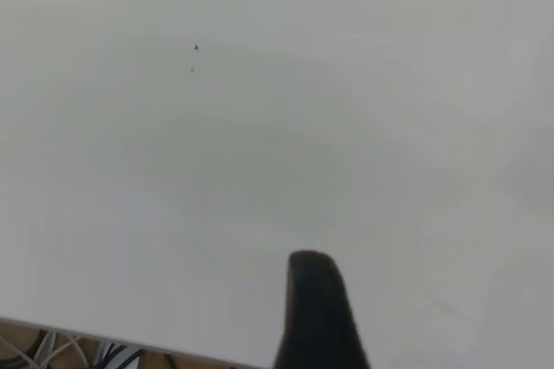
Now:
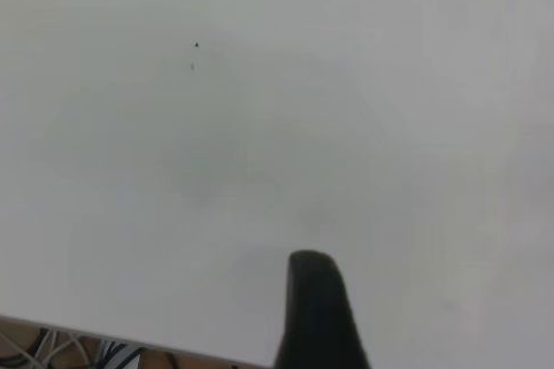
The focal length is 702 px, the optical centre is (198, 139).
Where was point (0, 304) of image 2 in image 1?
out of view
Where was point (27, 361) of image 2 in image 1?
[26, 363]
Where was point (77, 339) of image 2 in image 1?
[76, 341]
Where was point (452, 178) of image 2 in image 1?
[450, 181]
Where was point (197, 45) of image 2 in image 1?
[196, 48]
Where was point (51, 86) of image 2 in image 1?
[50, 89]
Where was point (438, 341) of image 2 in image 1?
[436, 344]
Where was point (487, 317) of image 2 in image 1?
[485, 320]
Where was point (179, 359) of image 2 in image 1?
[178, 361]
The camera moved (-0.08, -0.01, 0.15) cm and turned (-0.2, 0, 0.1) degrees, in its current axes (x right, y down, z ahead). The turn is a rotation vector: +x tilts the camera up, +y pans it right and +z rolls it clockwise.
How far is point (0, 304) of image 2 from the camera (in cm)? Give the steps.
In image 1: out of view, so can't triangulate
Estimated depth ~ 48.1 cm
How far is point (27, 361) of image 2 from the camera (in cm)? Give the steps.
In image 1: (26, 363)
Lens distortion: small
Corrected for the turn = (26, 363) rotated by (0.2, 0, -0.1) degrees = (27, 361)
Parallax in x = 27 - 27 = 0 px, too small to triangulate
Estimated depth ~ 139.1 cm
